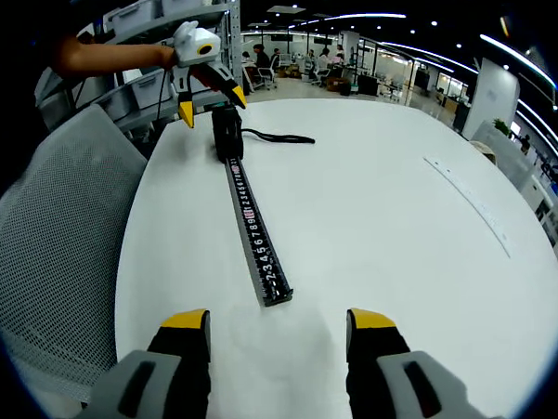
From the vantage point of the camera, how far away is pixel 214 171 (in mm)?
297

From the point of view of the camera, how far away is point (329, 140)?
1.214 feet

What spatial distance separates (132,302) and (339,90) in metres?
5.13

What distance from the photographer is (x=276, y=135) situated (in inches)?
15.18

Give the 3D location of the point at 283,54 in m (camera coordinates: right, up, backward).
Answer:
(0.128, 4.712, -4.563)

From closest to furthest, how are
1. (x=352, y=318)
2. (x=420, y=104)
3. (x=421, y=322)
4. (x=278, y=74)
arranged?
1. (x=352, y=318)
2. (x=421, y=322)
3. (x=420, y=104)
4. (x=278, y=74)

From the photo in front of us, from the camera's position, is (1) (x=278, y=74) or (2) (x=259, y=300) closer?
(2) (x=259, y=300)

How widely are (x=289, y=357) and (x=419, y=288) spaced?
0.487ft

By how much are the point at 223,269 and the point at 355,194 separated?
19.3cm

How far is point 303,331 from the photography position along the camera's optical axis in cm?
13.8

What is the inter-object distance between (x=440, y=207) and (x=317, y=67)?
5463 mm

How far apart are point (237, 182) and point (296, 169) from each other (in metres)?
0.09

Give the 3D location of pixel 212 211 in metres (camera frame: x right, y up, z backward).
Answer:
(-0.083, -0.002, -0.235)

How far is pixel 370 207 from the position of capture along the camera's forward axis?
0.779ft

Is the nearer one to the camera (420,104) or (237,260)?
(237,260)

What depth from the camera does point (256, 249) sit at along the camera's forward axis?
0.593ft

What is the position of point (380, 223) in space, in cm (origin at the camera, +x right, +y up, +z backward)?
(12.5, -1.6, -21.9)

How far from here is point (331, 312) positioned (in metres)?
0.15

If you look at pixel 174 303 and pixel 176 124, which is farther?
pixel 176 124

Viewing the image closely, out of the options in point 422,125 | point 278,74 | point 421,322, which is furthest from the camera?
point 278,74

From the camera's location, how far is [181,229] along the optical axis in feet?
0.70

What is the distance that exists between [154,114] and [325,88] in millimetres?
4612

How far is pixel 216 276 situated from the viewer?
0.571 ft
